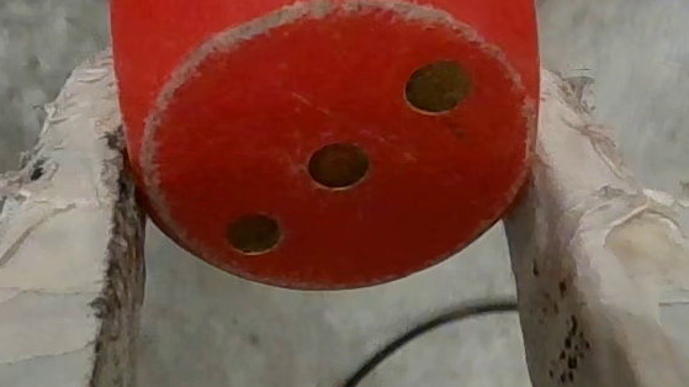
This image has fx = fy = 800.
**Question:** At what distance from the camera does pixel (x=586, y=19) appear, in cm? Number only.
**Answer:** 54.4

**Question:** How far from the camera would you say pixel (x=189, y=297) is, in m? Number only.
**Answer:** 0.562

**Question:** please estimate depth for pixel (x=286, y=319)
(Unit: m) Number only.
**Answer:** 0.569

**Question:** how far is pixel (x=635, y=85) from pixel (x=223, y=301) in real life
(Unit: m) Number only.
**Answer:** 0.320

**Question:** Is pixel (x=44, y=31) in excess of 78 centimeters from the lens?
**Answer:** no

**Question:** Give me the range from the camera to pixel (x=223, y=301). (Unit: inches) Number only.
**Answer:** 22.2

